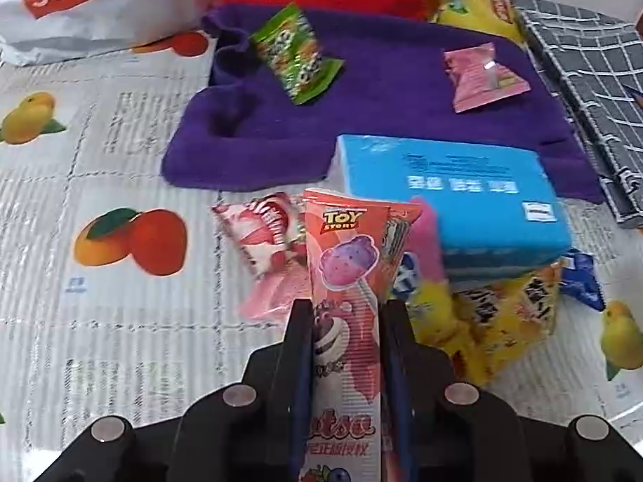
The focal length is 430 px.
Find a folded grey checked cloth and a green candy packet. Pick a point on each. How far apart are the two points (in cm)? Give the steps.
Folded grey checked cloth: pixel (628, 109), depth ≈ 45.8 cm
Green candy packet: pixel (295, 52), depth ≈ 35.7 cm
Difference across the image ≈ 40.4 cm
Depth difference = 45.8 - 35.7 = 10.1 cm
Distance = √(difference across the image² + depth difference²) = √(40.4² + 10.1²) = 41.6 cm
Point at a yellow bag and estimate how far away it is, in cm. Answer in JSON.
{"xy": [469, 6], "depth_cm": 47.7}
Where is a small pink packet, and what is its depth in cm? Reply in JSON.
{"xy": [484, 78], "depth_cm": 39.2}
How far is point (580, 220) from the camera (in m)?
0.357
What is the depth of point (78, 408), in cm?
19.2
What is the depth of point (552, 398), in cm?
24.7
